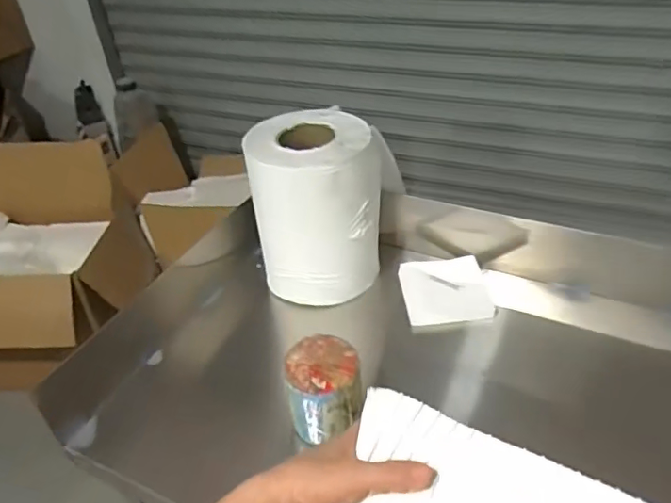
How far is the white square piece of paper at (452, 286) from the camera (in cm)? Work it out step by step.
Opposite edges: (403, 295), (486, 286)
True span ~ 12.3 cm
Span in the image = sqrt((486 - 403)**2 + (295 - 286)**2) = 83 px
Focal length ~ 550 px
Depth = focal length * true span / span in the image = 550 * 12.3 / 83 = 81.5 cm
